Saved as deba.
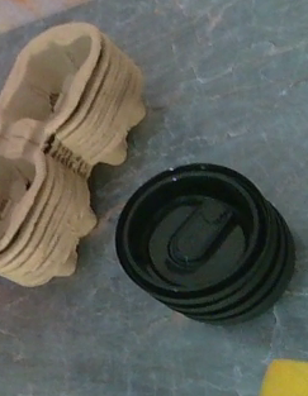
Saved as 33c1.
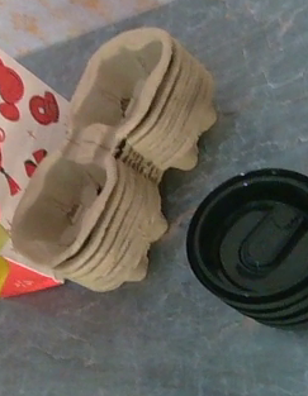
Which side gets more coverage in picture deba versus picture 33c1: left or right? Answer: right
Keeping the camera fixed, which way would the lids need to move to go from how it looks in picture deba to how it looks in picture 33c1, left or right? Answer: right
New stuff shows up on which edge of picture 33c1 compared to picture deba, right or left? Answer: left
